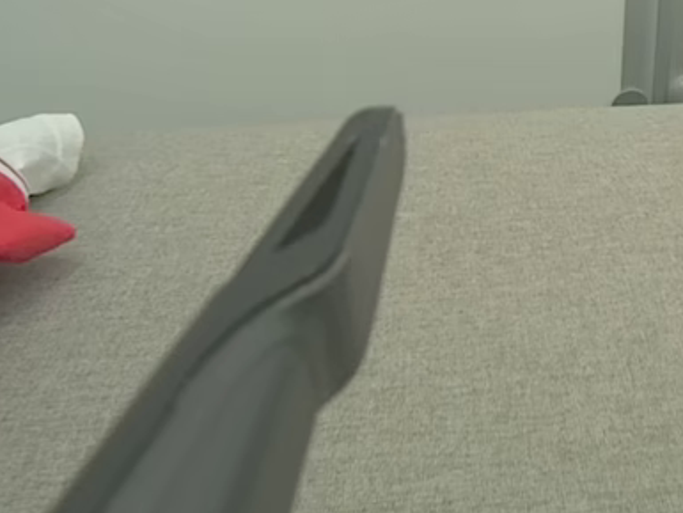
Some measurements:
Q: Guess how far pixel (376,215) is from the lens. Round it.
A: Roughly 9 cm
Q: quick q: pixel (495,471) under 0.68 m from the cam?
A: Yes
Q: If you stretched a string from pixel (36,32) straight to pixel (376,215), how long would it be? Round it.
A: Roughly 78 cm
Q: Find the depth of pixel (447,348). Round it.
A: Roughly 32 cm
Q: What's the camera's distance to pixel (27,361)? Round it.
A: Roughly 35 cm
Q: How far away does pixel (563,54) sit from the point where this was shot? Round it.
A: Roughly 77 cm
